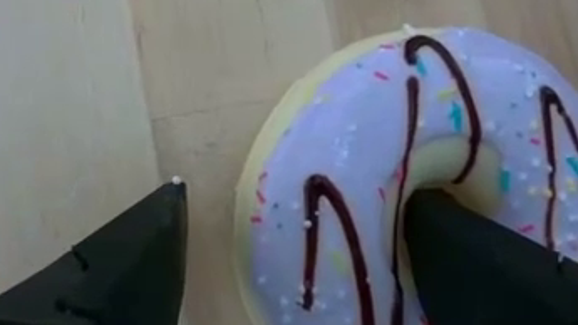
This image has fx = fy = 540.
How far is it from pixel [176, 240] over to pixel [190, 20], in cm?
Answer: About 5.5 centimeters
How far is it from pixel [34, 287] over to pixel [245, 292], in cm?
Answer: About 4.8 centimeters
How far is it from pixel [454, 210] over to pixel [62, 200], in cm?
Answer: About 7.7 centimeters
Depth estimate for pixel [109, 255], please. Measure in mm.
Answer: About 72 millimeters
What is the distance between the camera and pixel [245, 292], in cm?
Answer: About 10.5 centimeters
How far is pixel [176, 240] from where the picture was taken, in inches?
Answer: About 3.5 inches
